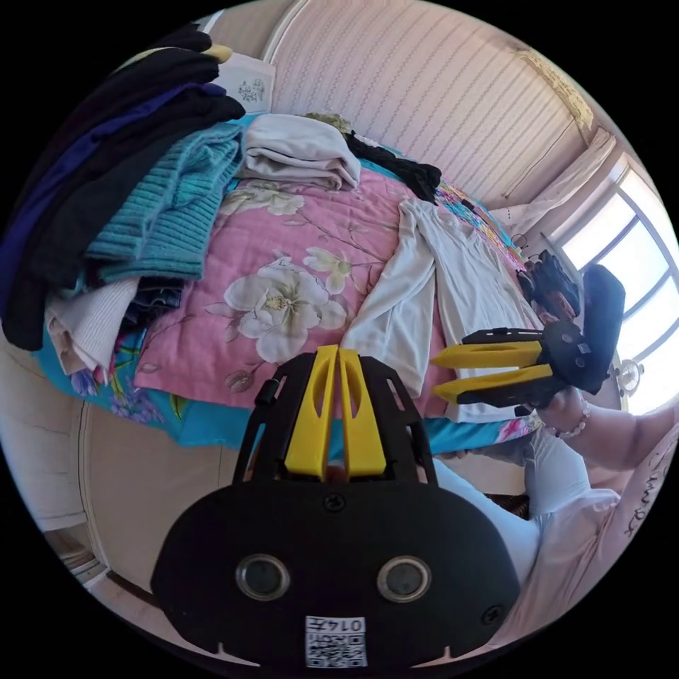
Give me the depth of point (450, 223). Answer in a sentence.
That's 53.3 centimeters.
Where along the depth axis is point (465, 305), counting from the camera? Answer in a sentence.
It's 33.9 centimeters away.
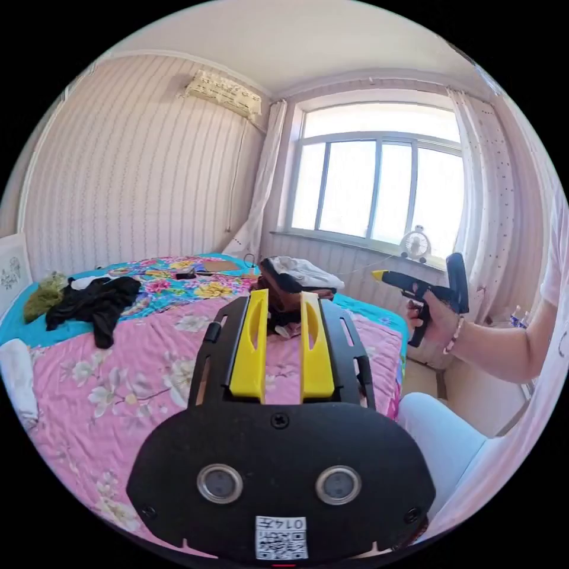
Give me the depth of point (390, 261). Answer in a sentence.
That's 130.8 centimeters.
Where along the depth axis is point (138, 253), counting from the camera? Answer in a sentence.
It's 118.5 centimeters away.
